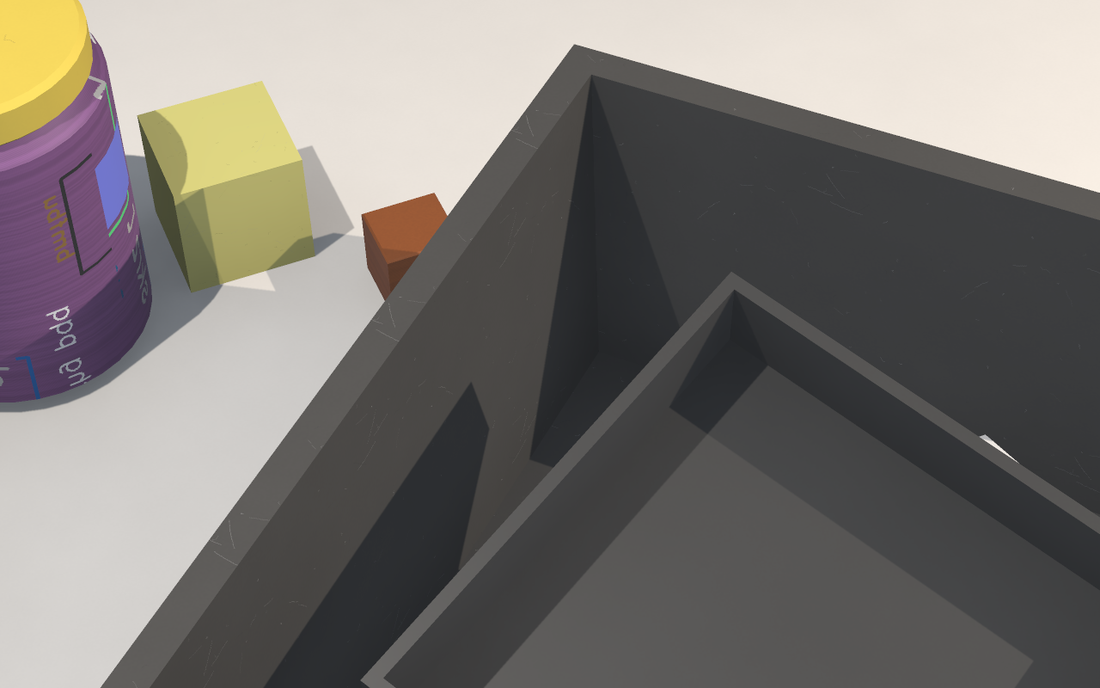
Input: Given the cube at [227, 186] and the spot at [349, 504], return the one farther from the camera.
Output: the cube at [227, 186]
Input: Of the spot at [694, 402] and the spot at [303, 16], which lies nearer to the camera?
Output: the spot at [694, 402]
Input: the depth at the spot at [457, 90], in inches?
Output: approximately 37.1 inches
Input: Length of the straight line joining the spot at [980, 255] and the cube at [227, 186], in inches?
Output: approximately 10.0 inches
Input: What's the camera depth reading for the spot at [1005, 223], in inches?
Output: approximately 28.6 inches
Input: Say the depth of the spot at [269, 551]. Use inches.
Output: approximately 25.5 inches
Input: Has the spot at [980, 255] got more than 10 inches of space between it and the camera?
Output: yes
